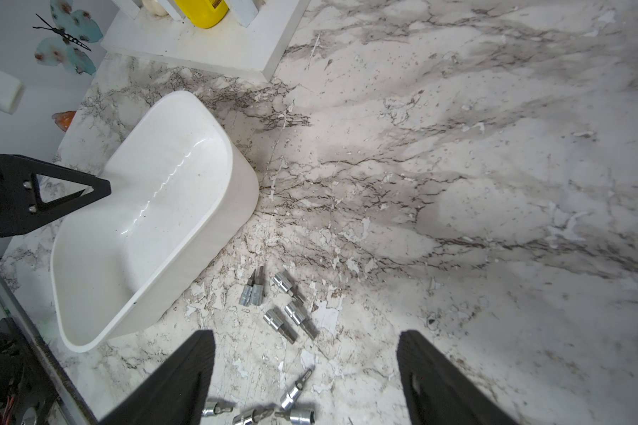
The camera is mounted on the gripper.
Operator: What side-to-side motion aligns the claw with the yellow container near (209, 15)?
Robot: left 12.5 centimeters
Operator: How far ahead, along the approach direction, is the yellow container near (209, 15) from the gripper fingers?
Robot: roughly 33.3 centimeters
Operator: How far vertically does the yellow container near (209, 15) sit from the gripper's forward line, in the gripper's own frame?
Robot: up 16.5 centimeters
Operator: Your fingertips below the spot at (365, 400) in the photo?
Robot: no
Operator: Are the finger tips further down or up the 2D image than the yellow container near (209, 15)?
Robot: down
